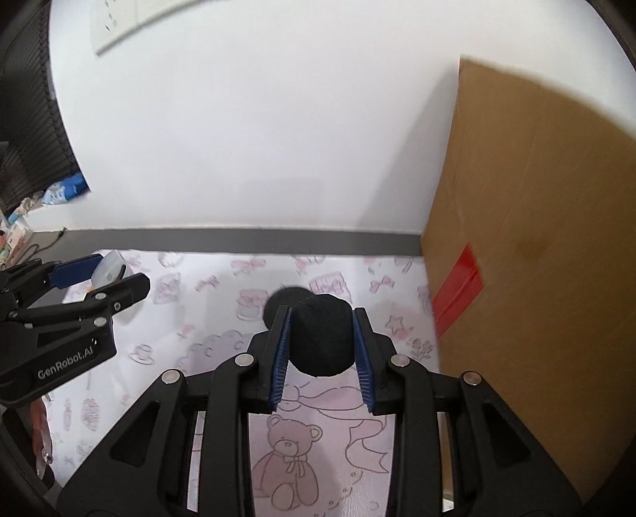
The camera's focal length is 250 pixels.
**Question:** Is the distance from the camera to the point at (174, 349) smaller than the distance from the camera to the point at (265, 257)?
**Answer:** yep

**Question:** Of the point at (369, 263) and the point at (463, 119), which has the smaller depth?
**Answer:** the point at (463, 119)

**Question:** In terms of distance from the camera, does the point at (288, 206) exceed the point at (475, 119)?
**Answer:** yep

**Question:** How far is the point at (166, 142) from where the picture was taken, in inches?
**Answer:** approx. 9 inches

